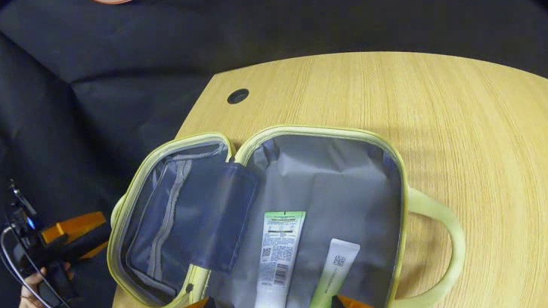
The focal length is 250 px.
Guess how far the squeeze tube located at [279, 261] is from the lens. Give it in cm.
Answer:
27.6 cm
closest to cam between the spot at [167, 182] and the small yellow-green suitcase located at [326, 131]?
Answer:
the small yellow-green suitcase located at [326, 131]
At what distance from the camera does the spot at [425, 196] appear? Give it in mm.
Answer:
232 mm
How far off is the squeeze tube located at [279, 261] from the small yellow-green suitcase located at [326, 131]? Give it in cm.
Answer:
19.6 cm
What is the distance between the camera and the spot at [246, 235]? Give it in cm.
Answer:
32.1 cm
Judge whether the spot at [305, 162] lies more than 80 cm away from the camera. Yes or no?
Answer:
no
